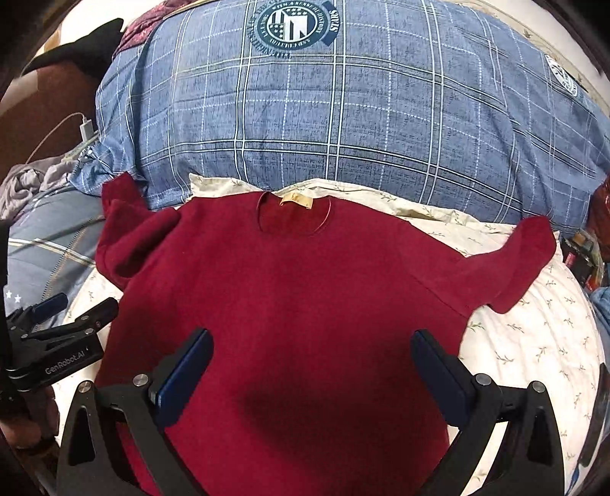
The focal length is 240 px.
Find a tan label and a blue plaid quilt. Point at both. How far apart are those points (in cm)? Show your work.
Tan label: pixel (295, 197), depth ≈ 31.7 cm
Blue plaid quilt: pixel (418, 100), depth ≈ 26.1 cm
Offset across the image ≈ 23.3 cm
Depth offset = 31.7 − 26.1 = 5.6 cm
Straight-line distance = √(offset across the image² + depth offset²) = √(23.3² + 5.6²) = 24.0 cm
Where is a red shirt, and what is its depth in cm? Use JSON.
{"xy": [310, 398], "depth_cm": 14.8}
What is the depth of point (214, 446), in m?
0.118
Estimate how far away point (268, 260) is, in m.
0.244
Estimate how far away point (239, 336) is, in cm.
18.3
